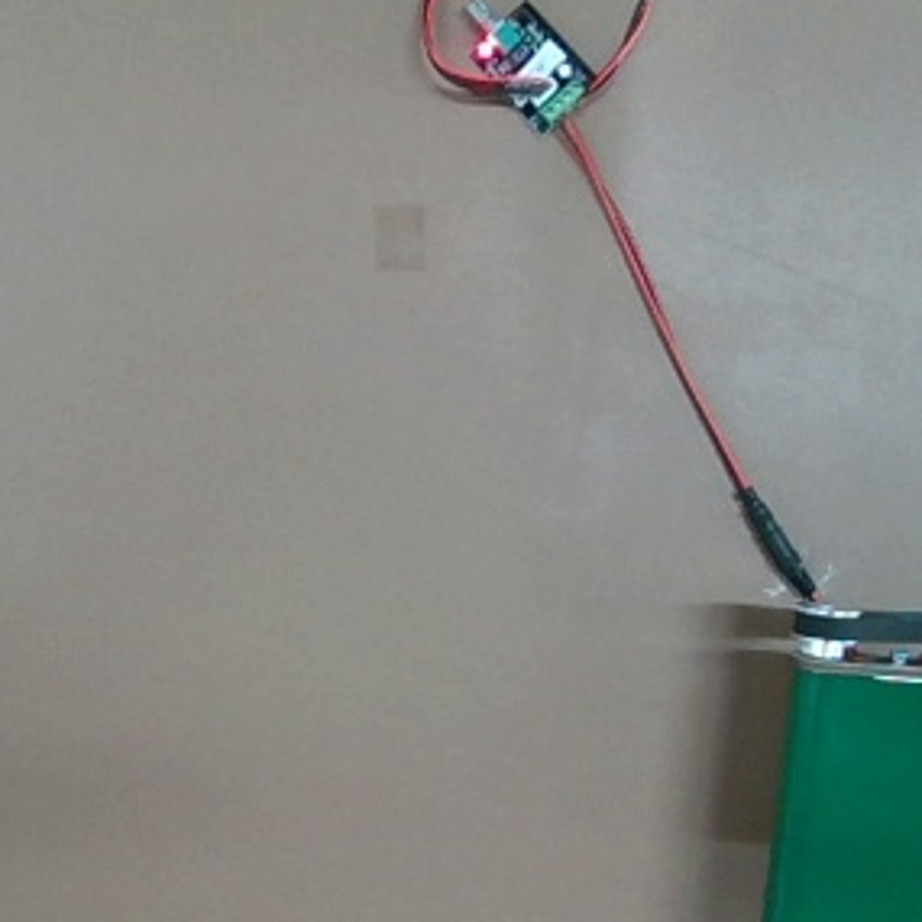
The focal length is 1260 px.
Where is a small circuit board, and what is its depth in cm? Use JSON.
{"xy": [519, 43], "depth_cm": 56.0}
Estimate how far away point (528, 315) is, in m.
0.584
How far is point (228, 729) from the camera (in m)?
0.610
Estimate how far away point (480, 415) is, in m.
0.591
